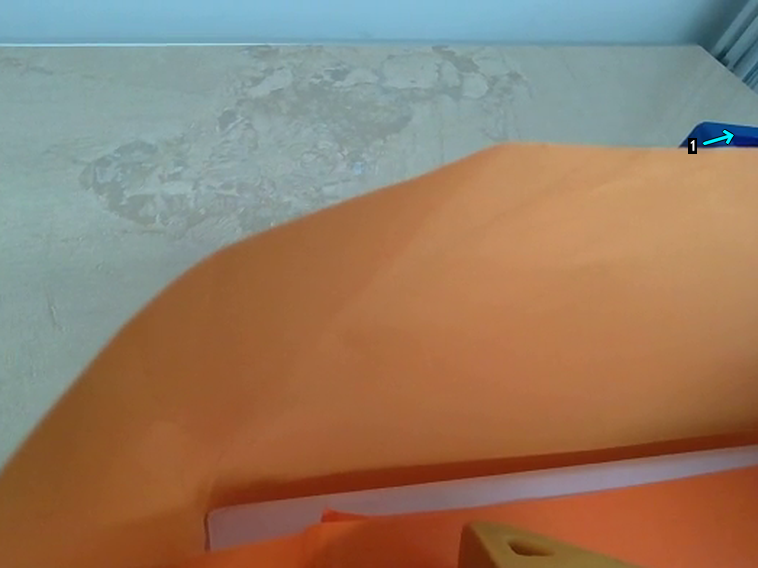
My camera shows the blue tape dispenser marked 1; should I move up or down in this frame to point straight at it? up
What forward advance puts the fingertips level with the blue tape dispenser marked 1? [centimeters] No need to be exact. 33cm
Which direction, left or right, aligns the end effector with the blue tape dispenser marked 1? right
